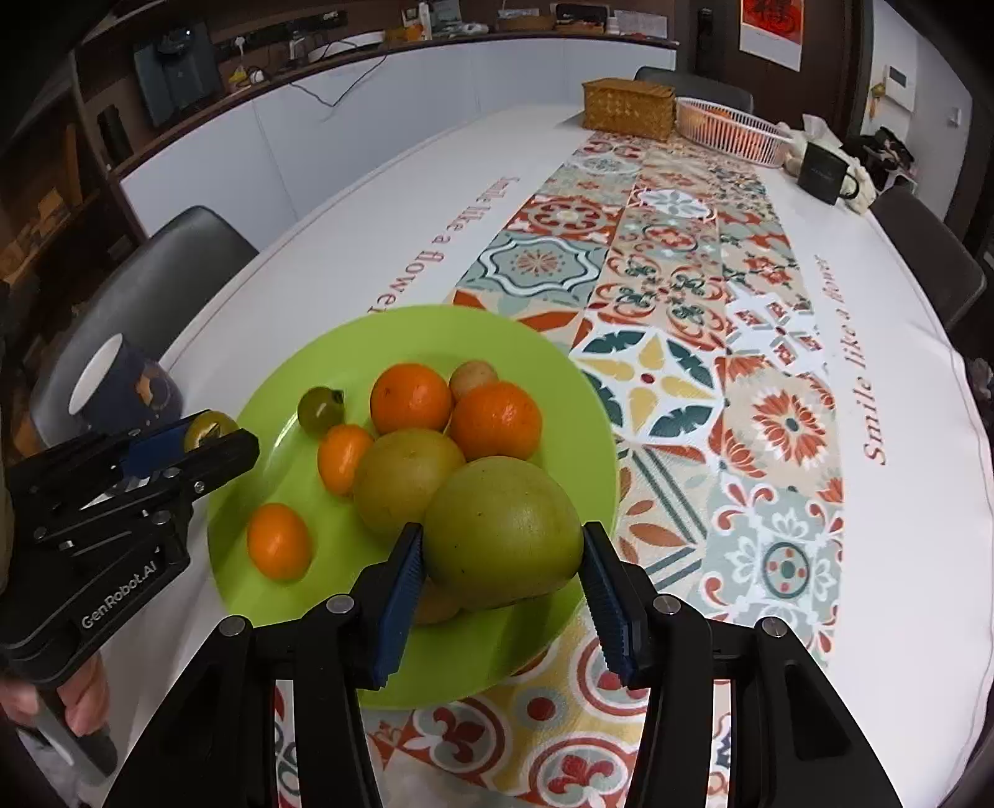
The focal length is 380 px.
How broad is the big yellow-green fruit at (502, 531) (cm)? A rough figure will do.
~4 cm
I'm trying to figure out if the smaller orange at (343, 447) or the big yellow-green fruit at (502, 531) is closer to the camera. Which?
the big yellow-green fruit
